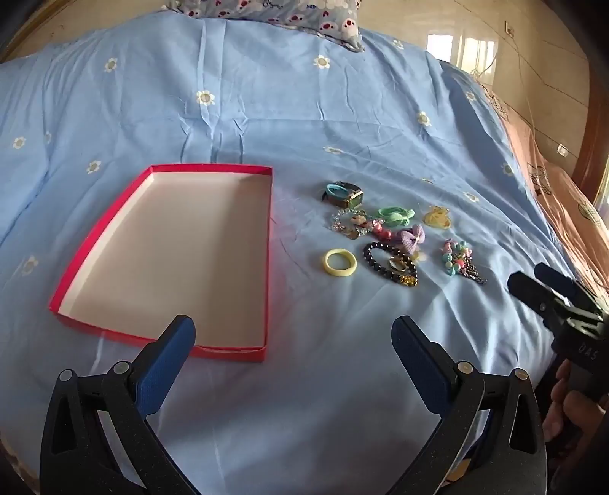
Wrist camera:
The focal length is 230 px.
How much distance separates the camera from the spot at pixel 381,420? 122 mm
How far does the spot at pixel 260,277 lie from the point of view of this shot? 218 mm
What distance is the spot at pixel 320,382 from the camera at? 147 mm
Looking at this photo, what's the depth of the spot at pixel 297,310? 195 mm
